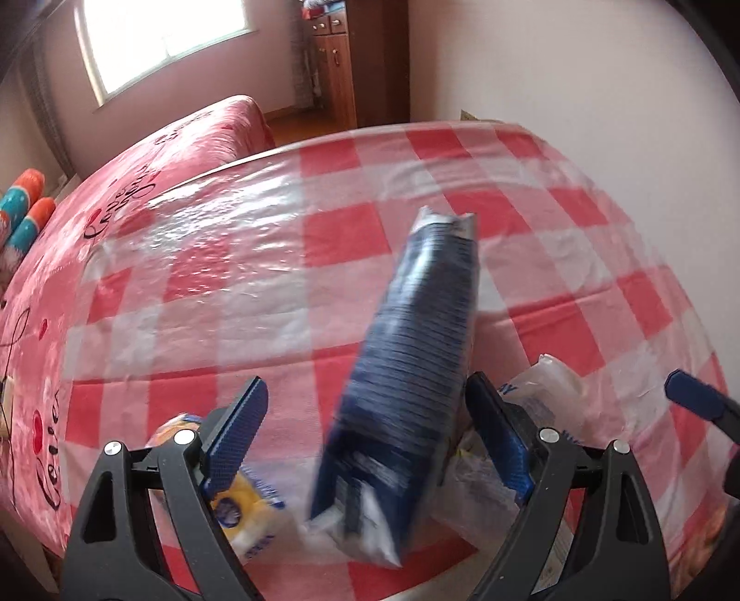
Q: What depth does the camera see pixel (507, 137) at? Answer in cm. Format: JSON
A: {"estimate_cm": 26.9}
Q: Say which is more distant from the camera: pixel (426, 100) or pixel (286, 110). Format: JSON
A: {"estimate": "pixel (286, 110)"}
Q: How far are pixel (426, 100) and pixel (355, 319) from each other? Answer in cm. Format: JSON
A: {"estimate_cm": 139.3}
Q: How far is pixel (556, 144) away from pixel (424, 171)? Answer in cm. Format: JSON
A: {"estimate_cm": 66.8}
